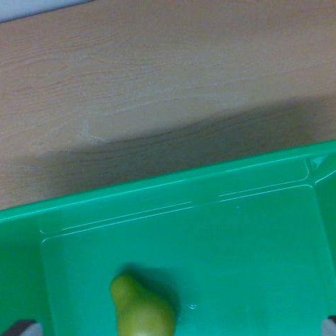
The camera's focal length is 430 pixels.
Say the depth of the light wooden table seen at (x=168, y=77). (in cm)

Approx. 54.7 centimetres.

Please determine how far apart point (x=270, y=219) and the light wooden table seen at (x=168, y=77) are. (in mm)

Approx. 218 millimetres.

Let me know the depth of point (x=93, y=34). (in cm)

Approx. 56.4 centimetres.

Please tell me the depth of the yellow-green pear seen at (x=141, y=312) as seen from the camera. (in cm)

Approx. 45.3 centimetres.

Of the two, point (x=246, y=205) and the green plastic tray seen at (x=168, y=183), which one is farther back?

Point (x=246, y=205).

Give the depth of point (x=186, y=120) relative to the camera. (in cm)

Approx. 53.9 centimetres.

